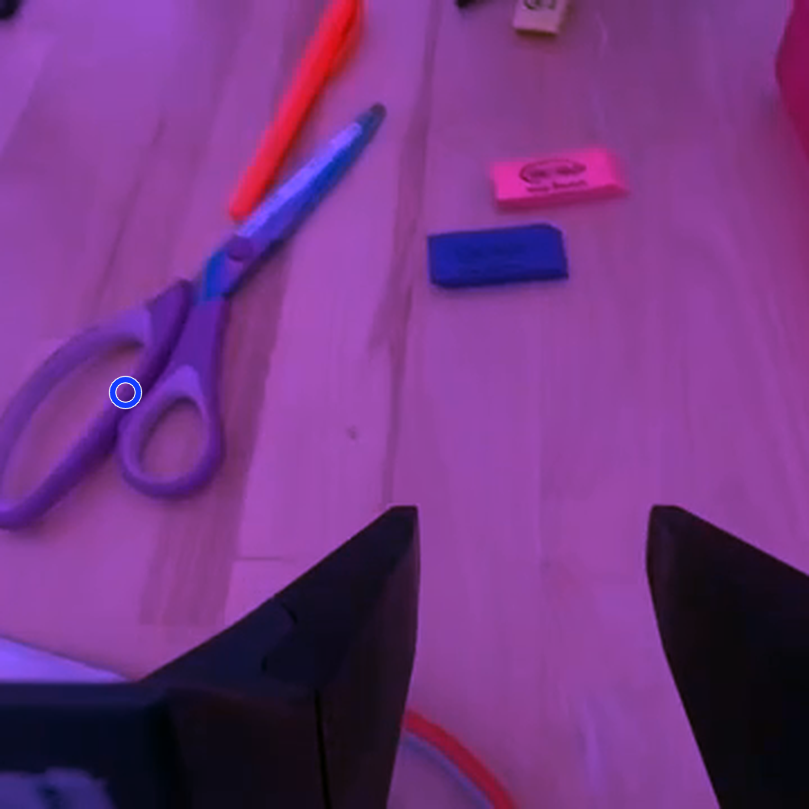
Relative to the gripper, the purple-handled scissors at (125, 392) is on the left.
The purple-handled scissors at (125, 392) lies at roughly 0.243 meters from the camera.
